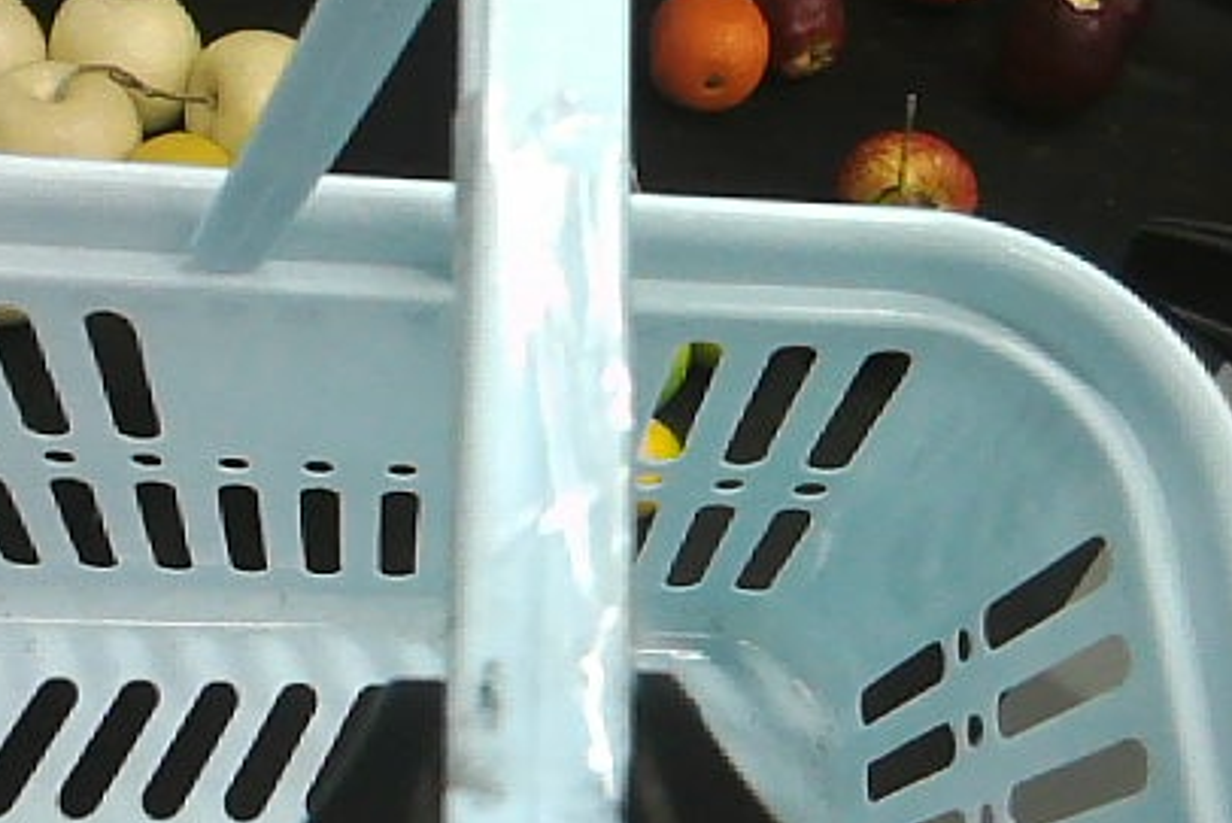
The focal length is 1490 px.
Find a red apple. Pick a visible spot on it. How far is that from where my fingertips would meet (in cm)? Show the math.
Where the fingertips would meet: at (529, 777), depth ~ 12.0 cm
Red apple: at (899, 168), depth ~ 83.3 cm
Ahead = object depth - fingertip depth = 83.3 - 12.0 = 71.3 cm
Right of the fingertips ~ 20.7 cm
Down from the fingertips ~ -16.1 cm
Total distance = sqrt(ahead**2 + right**2 + down**2) = sqrt(71.3**2 + 20.7**2 + (-16.1)**2) = 76.0 cm
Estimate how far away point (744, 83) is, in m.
0.927
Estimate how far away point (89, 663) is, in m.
0.343
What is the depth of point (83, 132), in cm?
75.0
